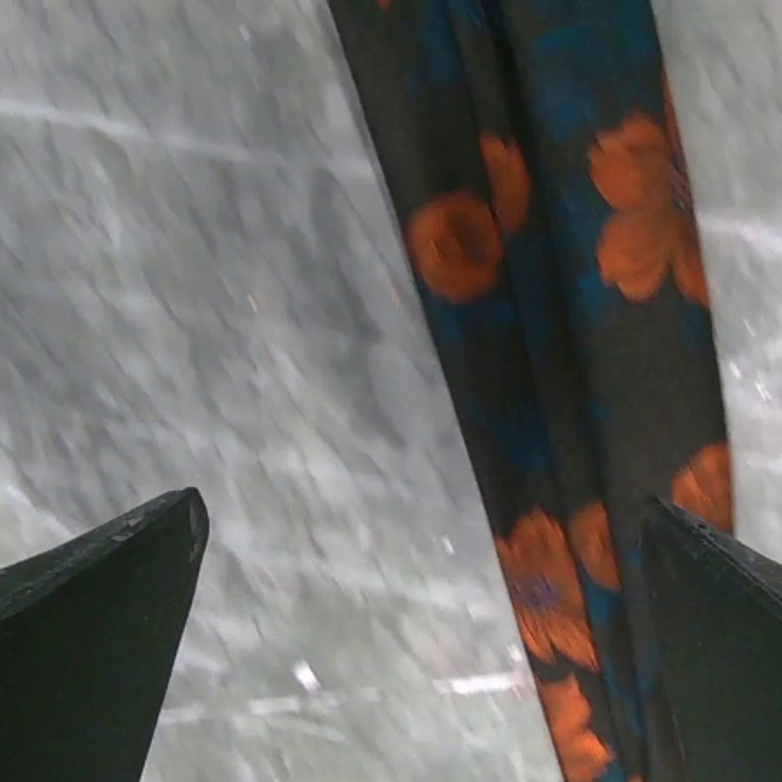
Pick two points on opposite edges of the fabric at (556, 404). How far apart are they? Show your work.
Actual size ≈ 6.1 cm
Edge pixels: (465, 432), (714, 357)
Apparent size = √((714 - 465)² + (432 - 357)²) = 260 px
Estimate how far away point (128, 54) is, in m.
0.170
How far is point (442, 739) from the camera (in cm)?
21.8
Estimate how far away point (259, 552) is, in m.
0.206
